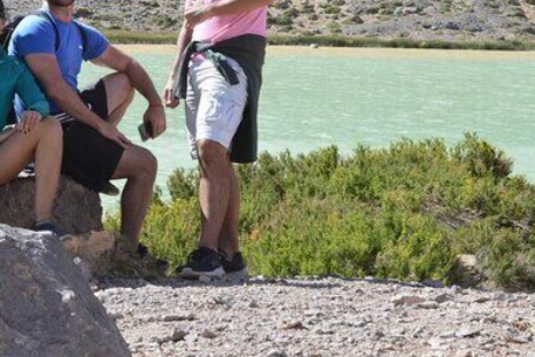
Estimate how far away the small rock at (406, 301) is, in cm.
603.3
